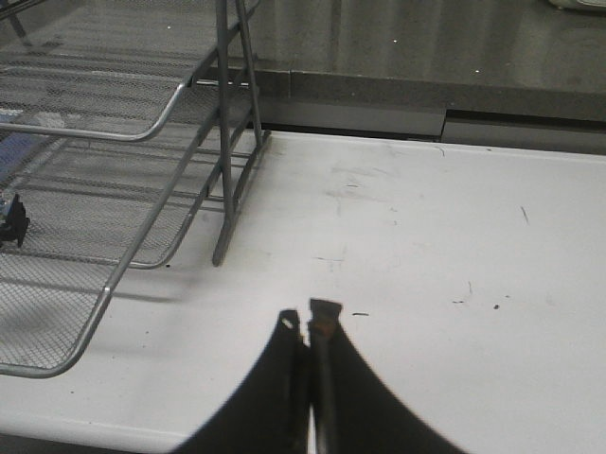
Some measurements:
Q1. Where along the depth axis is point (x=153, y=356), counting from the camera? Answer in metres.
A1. Close to 0.393 metres.

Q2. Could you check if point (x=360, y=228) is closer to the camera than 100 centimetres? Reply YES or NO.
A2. YES

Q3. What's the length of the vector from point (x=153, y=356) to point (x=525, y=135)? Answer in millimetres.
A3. Straight line: 574 millimetres.

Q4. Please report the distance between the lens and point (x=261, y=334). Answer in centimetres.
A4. About 41.3 centimetres.

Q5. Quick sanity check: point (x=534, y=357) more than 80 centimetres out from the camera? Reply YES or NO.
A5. NO

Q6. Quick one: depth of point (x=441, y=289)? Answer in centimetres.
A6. Maybe 46.0 centimetres.

